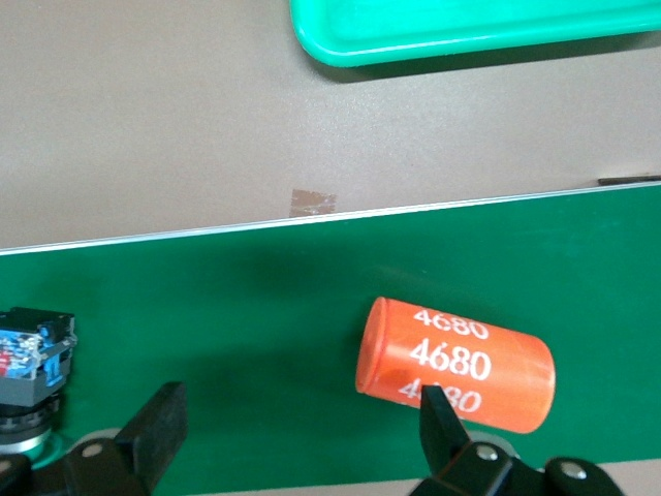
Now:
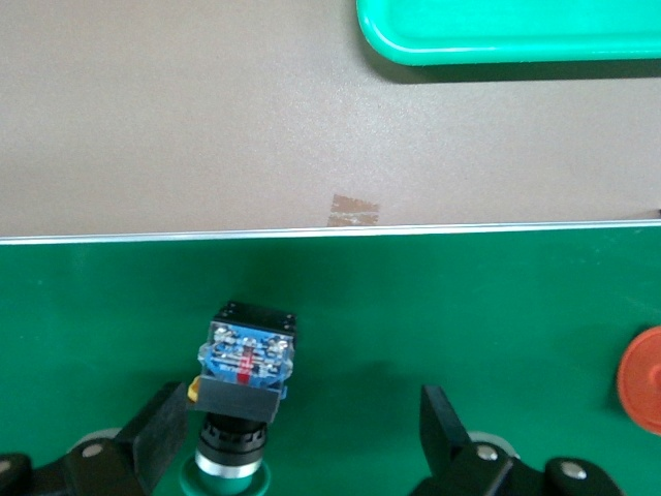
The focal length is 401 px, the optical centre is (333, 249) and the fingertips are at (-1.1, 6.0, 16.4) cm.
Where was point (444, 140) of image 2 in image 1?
[389, 131]
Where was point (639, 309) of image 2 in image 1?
[570, 275]
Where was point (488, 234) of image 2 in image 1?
[424, 212]
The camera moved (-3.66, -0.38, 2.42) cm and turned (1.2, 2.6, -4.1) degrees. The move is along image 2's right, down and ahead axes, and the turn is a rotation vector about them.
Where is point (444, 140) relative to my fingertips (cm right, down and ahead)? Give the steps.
Match in image 1: (389, 131)
Lens distortion: small
Without the rotation = (389, 131) rotated by (-1.2, -2.6, 4.1) degrees = (378, 144)
Disparity in x = 378 - 444 = -66 px
Pixels from centre = 378 - 333 = 45 px
Depth = (focal length * move right - pixels from centre * move ahead) / disparity = (401 * (-3.66) - 45 * 2.42) / (-66) = (-1467.66 - 108.9) / (-66) = -1576.56 / (-66) = 23.9 cm
Right of the camera = (x - centre x) * depth / focal length = (444 - 333) * 23.9 / 401 = 6.6 cm
Down from the camera = (y - centre y) * depth / focal length = (140 - 249) * 23.9 / 401 = -6.5 cm
Offset = (right, down, depth) - fingertips = (6.6, -6.5, 23.9) - (-1.1, 6.0, 16.4) = (7.7, -12.5, 7.5) cm
Between the fingers? no
